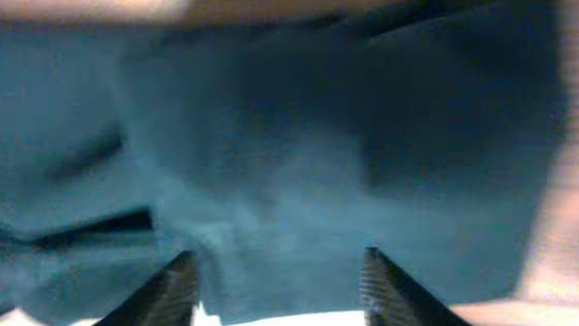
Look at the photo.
(1) How far is the spot at [272, 38] from me, looking through this camera?
Solution: approx. 13.4 centimetres
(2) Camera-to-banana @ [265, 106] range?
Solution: can't see any banana
(3) Give a pixel on the shirt, and its distance along the optical axis in centimetres.
Solution: [313, 143], 13.9 centimetres
(4) How much distance separates the camera from the spot at [349, 50]?
Solution: approx. 13.4 centimetres
